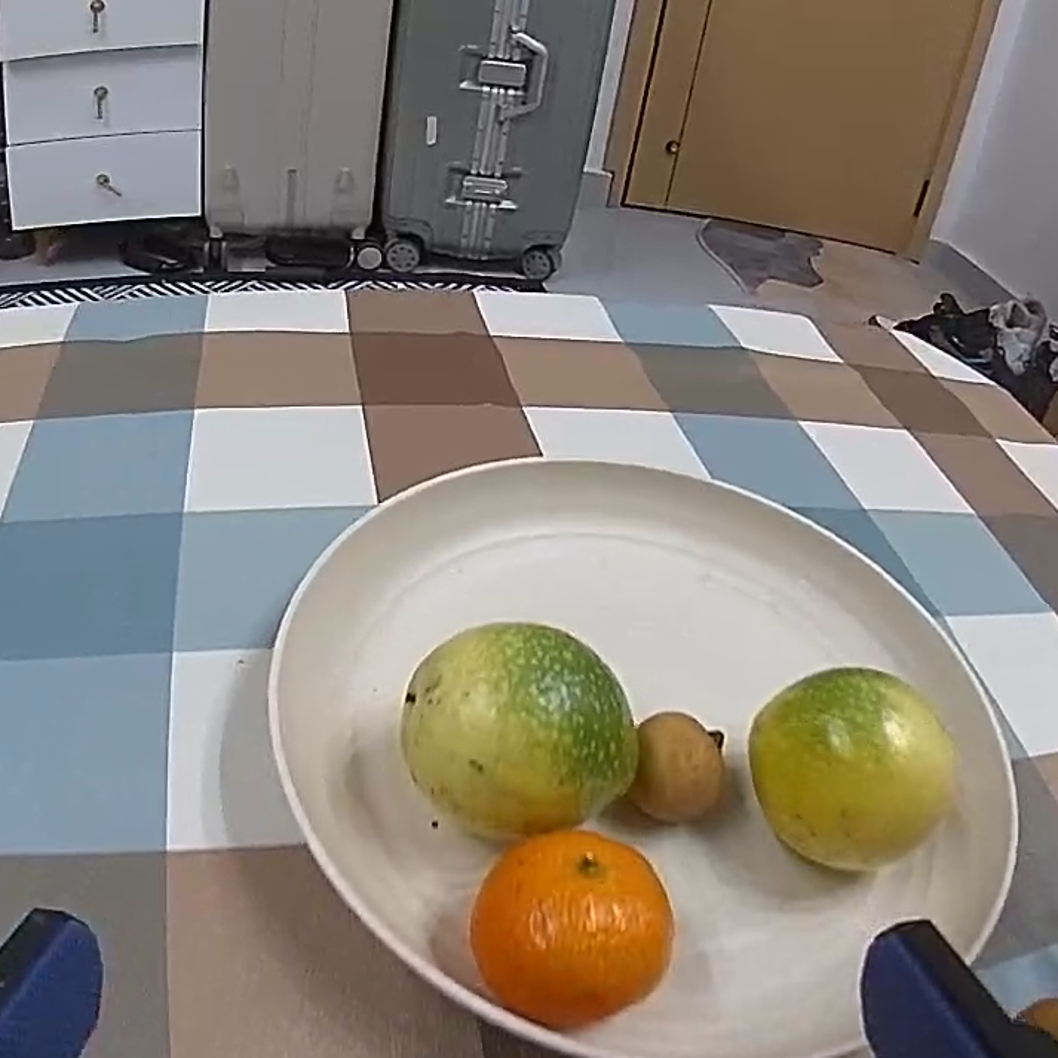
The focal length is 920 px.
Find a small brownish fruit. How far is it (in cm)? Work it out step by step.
Position in the image: (680, 760)
Opposite edges: (670, 822), (686, 713)
Size in the image = √((686 − 670)² + (822 − 713)²) = 110 px
Actual size ≈ 3.0 cm
Distance = focal length × actual size / size in the image = 920 × 3.0 / 110 = 25.1 cm
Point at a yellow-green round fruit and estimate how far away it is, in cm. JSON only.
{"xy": [853, 766], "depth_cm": 21.9}
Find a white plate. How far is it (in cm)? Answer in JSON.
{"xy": [705, 592], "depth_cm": 32.0}
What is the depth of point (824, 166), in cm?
252.8
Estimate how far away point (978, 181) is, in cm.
251.8
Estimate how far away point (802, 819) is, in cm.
22.8
